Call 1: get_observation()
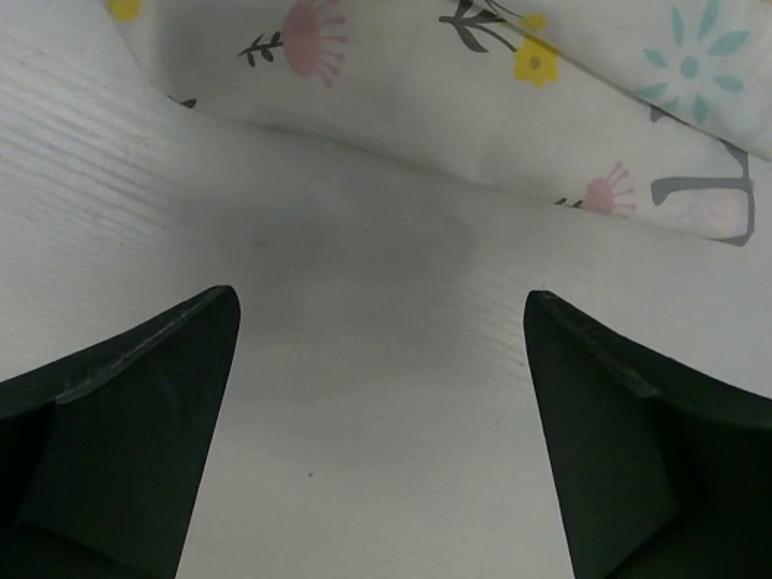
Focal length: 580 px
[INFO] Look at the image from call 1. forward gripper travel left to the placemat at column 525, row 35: 67 millimetres
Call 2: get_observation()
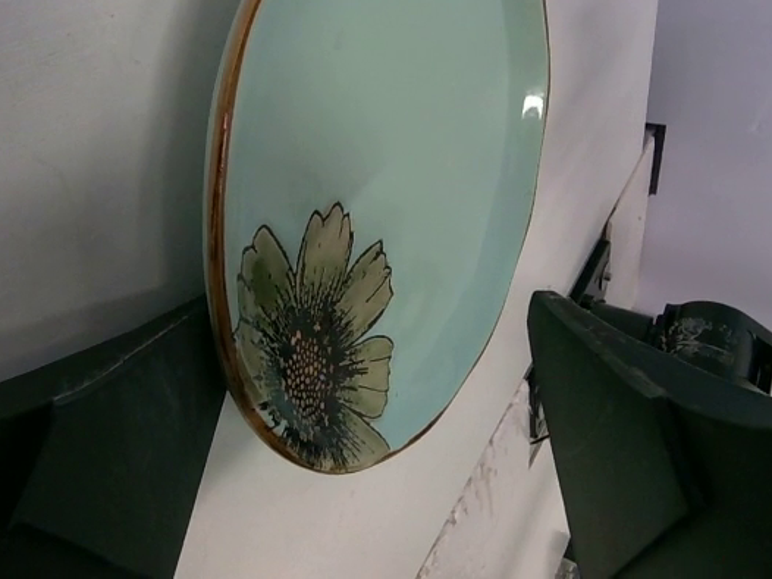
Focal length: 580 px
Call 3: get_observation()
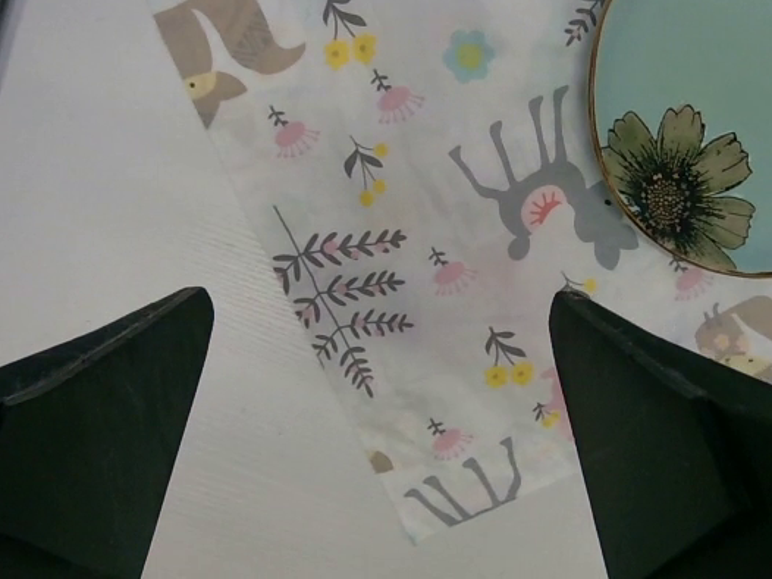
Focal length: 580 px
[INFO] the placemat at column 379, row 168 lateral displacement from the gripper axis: left by 7 millimetres
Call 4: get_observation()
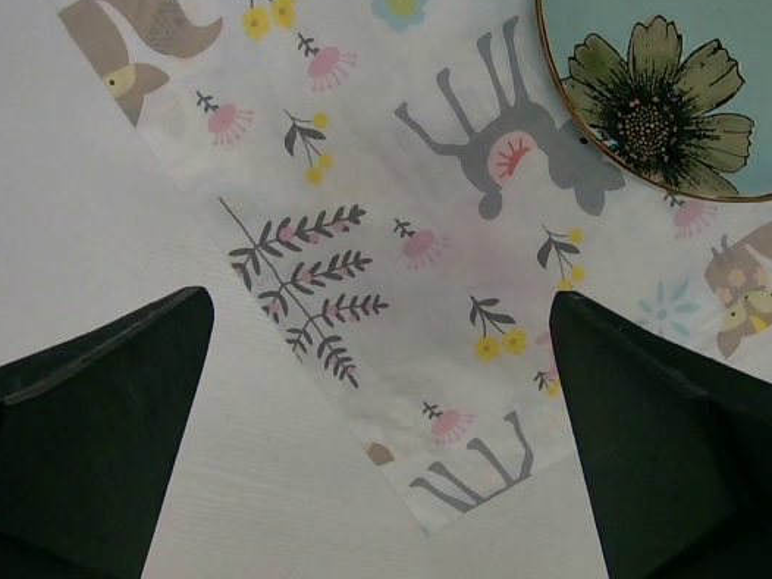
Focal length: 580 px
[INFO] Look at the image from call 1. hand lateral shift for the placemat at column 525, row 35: right by 41 millimetres
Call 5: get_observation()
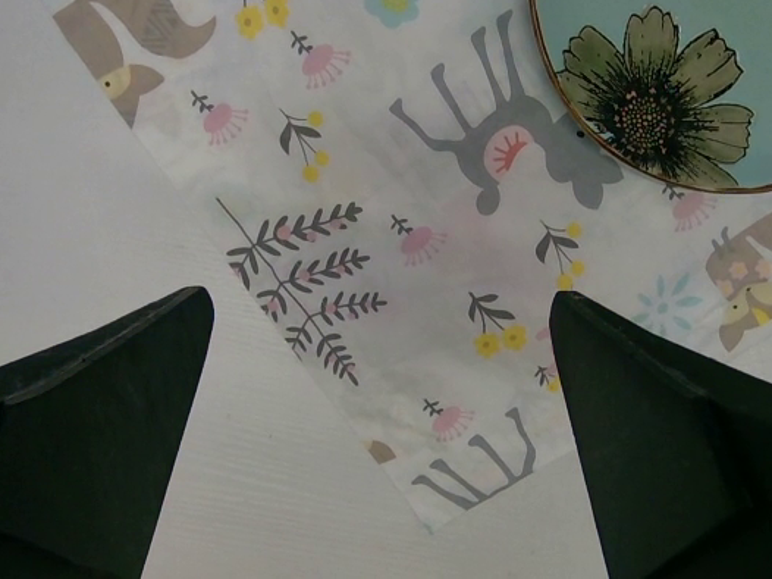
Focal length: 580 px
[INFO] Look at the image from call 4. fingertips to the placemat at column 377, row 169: 141 millimetres
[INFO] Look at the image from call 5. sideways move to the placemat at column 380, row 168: left by 6 millimetres
